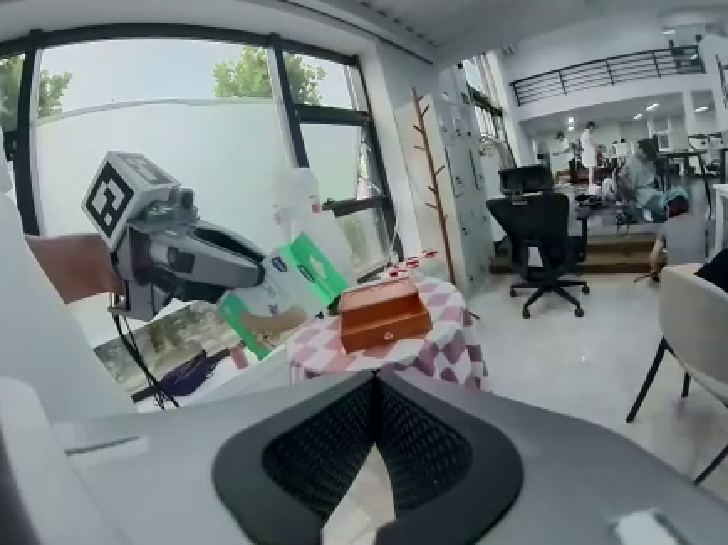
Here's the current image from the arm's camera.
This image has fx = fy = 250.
Width of the package at 302,284 greater than 9 centimetres? Answer in JSON.
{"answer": false}

Could you tell me how far apart the package at 302,284 and the orange box at 384,312 really are? In cm, please. Answer in JSON.
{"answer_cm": 55.0}

What depth does the camera see the orange box at? In cm, please. Answer in JSON.
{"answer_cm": 74.9}

